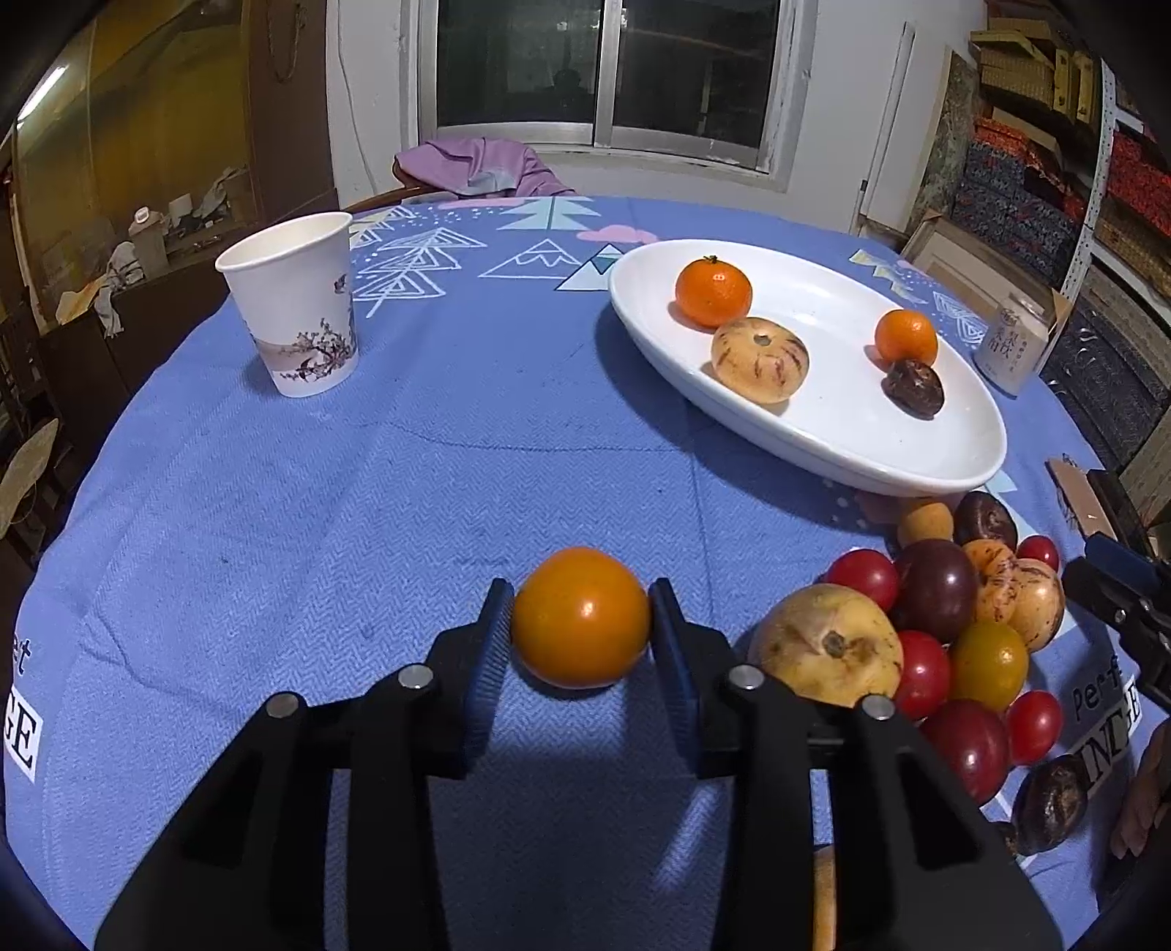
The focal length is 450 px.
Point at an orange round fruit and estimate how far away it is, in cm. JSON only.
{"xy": [581, 622], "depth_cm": 10.1}
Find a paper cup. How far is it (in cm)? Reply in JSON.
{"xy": [293, 314], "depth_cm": 16.8}
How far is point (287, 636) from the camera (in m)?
0.119
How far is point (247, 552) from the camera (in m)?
0.137
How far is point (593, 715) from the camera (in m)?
0.115
